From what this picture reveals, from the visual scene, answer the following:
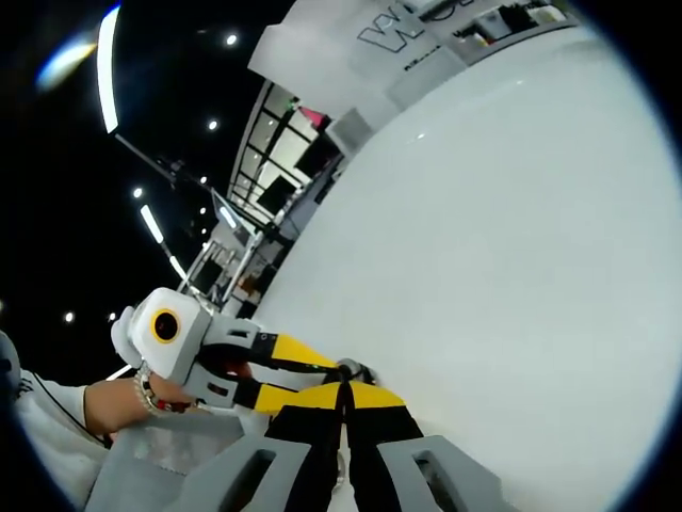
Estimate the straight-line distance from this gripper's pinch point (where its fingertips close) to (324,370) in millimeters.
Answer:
23

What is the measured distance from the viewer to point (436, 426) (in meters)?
0.087

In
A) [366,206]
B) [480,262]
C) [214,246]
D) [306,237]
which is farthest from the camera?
[214,246]

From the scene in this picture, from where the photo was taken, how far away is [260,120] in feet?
9.441

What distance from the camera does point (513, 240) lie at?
11.2 centimetres

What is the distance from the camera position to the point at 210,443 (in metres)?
0.214

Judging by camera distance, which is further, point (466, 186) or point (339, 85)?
point (339, 85)

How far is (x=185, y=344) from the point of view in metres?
0.139

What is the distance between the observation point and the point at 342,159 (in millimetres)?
2215

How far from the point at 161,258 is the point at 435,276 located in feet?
16.507

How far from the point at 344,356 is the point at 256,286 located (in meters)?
3.949

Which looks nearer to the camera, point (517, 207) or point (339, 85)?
point (517, 207)

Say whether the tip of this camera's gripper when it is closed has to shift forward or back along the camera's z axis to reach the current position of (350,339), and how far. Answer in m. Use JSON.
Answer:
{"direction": "forward", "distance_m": 0.066}

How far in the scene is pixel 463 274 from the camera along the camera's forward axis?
0.134 m

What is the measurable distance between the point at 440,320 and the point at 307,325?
0.619ft

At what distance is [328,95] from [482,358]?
2546mm

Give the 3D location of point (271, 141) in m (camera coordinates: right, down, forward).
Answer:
(-1.238, -2.213, 3.242)

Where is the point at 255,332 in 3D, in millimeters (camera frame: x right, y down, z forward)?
(-71, 49, 166)

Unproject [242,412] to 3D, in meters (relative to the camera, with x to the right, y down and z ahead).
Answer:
(-0.074, 0.103, 0.129)

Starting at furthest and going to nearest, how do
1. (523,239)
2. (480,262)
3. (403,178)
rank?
1. (403,178)
2. (480,262)
3. (523,239)

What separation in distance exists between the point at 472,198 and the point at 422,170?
141 mm

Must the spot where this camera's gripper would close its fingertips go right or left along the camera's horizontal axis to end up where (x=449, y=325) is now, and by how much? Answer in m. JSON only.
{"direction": "right", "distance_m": 0.059}

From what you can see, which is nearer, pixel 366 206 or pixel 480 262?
pixel 480 262

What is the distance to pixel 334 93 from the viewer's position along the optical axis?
1792mm

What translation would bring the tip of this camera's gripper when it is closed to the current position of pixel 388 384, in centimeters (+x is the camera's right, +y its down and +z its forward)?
(2.4, 1.1, 0.4)

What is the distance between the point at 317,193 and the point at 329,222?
1746 mm

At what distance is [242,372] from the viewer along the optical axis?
0.606 ft
